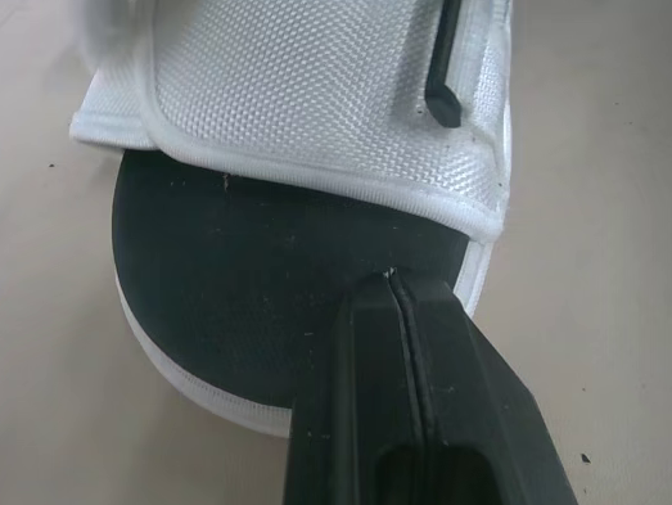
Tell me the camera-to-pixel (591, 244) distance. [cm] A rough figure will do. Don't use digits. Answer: twelve centimetres
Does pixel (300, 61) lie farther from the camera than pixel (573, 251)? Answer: nope
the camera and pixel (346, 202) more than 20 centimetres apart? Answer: nope
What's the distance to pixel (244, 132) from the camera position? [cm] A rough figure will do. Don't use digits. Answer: nine centimetres
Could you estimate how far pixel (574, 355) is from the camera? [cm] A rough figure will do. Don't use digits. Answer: ten centimetres
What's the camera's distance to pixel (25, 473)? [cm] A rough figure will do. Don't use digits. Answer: eleven centimetres
